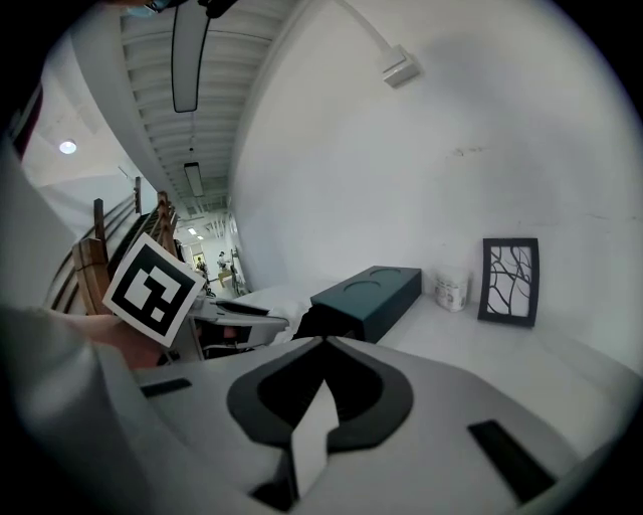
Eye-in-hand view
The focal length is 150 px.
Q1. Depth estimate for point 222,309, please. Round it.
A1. Point 222,309 is at a depth of 15 cm.

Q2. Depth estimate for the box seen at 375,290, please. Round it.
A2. The box seen at 375,290 is at a depth of 29 cm.

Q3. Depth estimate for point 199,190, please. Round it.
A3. Point 199,190 is at a depth of 202 cm.

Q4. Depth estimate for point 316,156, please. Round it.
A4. Point 316,156 is at a depth of 52 cm.

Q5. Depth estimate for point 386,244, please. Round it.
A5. Point 386,244 is at a depth of 40 cm.

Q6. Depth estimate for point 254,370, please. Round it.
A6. Point 254,370 is at a depth of 6 cm.

